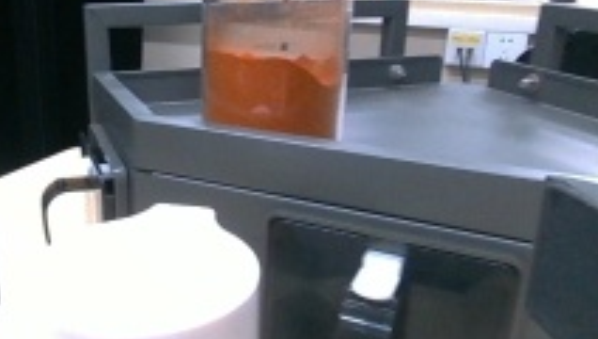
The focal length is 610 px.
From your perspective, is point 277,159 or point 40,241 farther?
point 40,241

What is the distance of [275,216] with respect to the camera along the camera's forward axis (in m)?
0.22

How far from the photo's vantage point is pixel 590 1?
5.152 feet

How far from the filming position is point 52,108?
5.113ft

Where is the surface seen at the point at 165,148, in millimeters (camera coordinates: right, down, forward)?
(-52, -8, 232)

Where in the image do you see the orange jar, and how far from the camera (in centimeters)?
(277, 18), 24.8 centimeters

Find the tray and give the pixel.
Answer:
(455, 151)

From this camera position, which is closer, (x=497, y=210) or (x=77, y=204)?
(x=497, y=210)

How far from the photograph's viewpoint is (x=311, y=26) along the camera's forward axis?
25.1 centimetres

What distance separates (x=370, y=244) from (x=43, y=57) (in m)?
1.49

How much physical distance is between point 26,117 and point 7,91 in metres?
0.09

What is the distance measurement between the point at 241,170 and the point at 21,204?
30.6cm

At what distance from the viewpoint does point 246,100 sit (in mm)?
257

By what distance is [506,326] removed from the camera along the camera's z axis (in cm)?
20.7

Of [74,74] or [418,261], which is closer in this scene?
[418,261]

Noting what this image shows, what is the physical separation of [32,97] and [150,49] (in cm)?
41.3

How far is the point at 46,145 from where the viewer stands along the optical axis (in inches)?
61.79

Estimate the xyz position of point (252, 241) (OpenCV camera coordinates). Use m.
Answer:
(-0.018, 0.027, 0.228)

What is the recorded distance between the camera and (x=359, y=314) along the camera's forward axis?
217 mm
